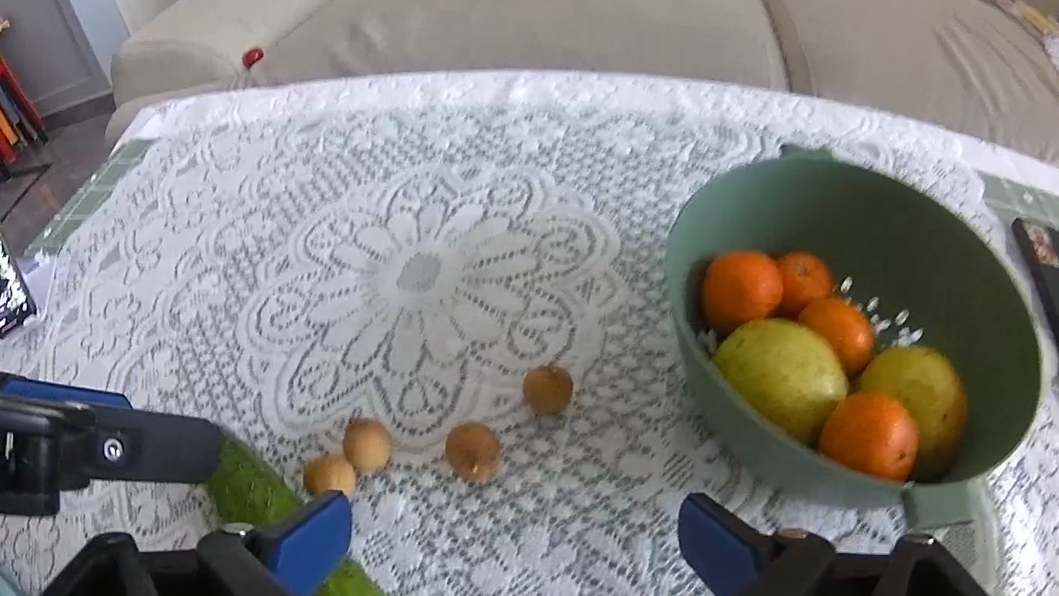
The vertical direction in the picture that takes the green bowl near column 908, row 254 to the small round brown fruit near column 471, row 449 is down.
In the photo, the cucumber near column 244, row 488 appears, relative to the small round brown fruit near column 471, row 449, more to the left.
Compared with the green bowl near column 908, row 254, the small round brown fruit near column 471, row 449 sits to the left in the photo.
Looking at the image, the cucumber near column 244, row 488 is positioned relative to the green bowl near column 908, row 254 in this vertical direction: down.
